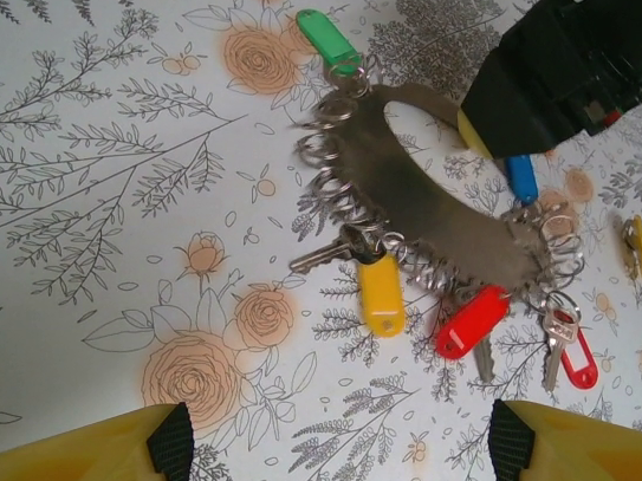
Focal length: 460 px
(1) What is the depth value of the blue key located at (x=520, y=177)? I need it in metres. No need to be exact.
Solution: Approximately 0.30 m.
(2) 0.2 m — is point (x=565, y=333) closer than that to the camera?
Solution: no
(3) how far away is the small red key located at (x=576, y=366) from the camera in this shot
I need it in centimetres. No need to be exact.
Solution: Its depth is about 27 cm.
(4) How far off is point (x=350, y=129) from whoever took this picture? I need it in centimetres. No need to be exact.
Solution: That's 26 cm.
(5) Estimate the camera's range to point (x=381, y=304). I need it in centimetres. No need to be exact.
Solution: I'd estimate 23 cm.
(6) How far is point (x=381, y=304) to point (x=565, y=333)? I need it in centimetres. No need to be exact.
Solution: My estimate is 13 cm.
